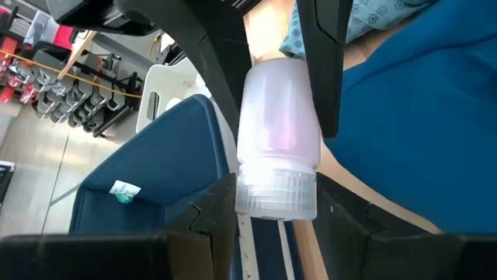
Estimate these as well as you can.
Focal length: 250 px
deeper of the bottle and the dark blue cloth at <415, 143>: dark blue cloth
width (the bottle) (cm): 3.3
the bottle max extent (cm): 6.2
